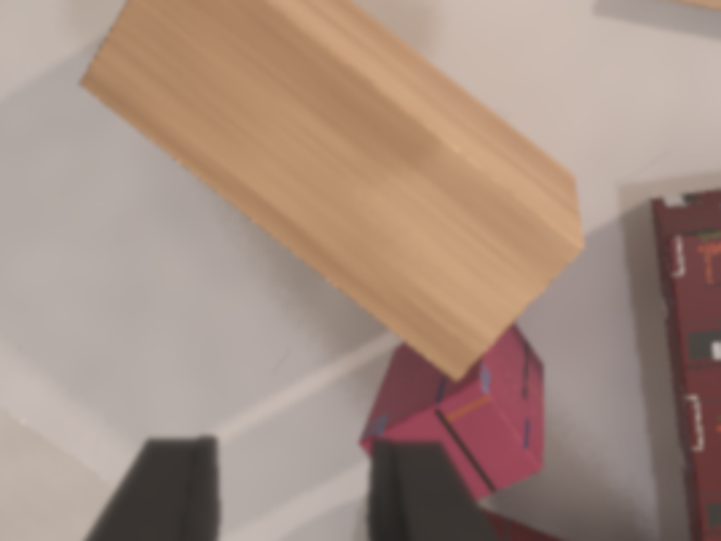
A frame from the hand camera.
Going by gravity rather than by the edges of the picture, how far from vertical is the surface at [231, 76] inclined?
About 90°.

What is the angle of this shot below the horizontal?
About 68°.

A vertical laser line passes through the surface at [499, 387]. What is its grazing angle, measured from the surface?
About 1°.

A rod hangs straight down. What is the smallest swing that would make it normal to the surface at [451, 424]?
About 0°.

